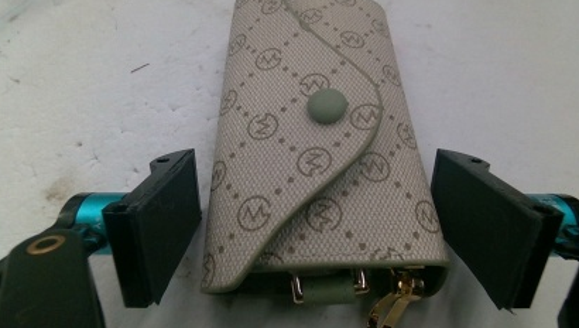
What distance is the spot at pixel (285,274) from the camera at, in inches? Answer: 3
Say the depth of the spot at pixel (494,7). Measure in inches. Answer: 6
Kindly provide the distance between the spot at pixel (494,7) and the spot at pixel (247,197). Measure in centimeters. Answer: 16
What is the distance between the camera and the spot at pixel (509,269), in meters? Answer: 0.06
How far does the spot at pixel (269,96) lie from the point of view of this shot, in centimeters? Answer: 9
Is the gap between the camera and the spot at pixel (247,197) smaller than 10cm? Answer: Yes.
